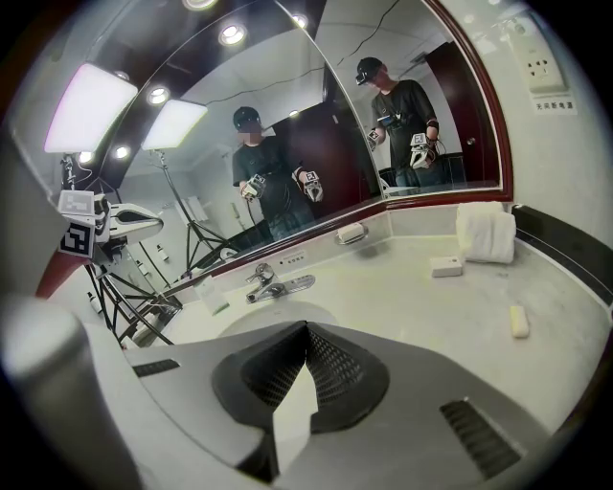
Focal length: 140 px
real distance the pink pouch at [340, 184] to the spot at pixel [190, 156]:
Pink pouch not visible.
sensor-to-faucet distance:
43.7 cm.
